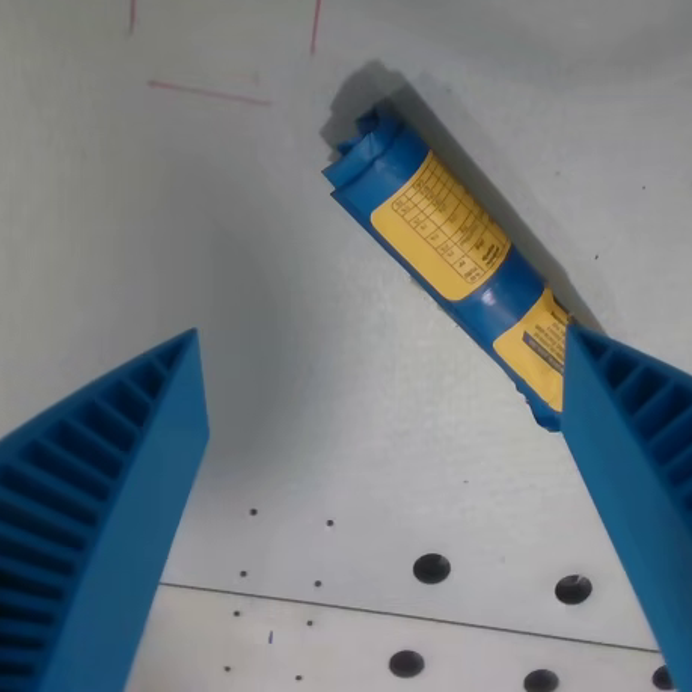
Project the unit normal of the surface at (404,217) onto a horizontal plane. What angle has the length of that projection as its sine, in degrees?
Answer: about 14°
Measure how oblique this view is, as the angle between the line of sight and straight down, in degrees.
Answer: about 25°
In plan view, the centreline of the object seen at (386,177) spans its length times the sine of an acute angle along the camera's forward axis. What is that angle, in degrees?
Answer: about 48°
